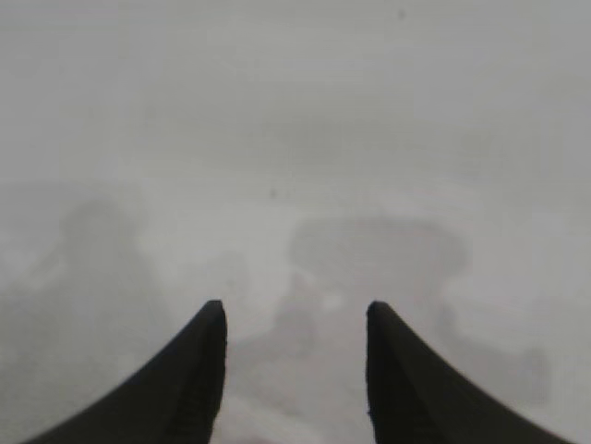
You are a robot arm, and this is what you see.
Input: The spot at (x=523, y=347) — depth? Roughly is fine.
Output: 0.22 m.
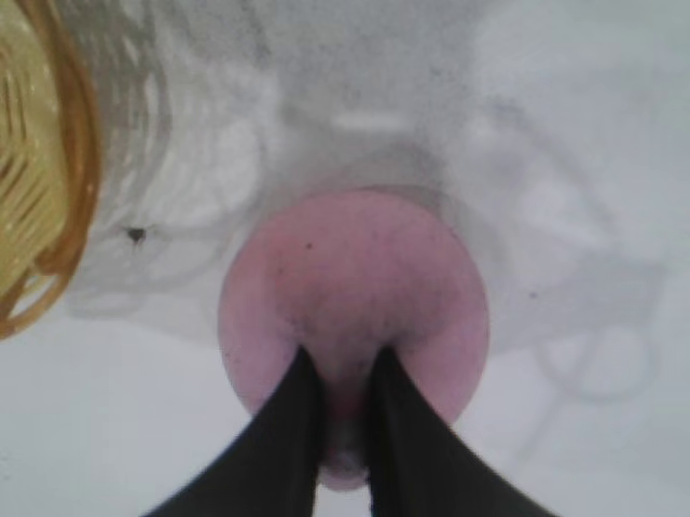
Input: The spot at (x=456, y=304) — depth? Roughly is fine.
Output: 0.13 m.
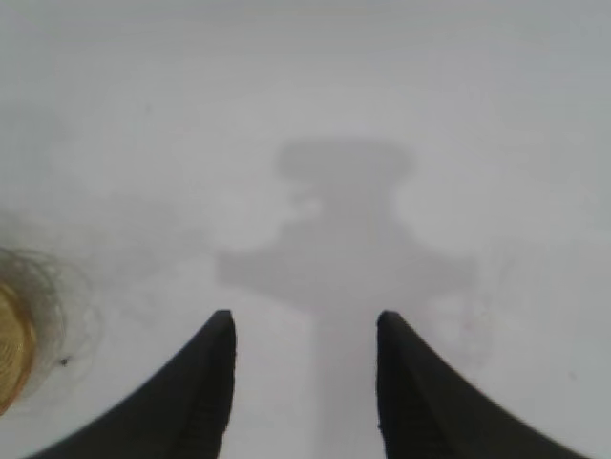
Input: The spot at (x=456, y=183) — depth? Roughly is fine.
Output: 0.32 m.
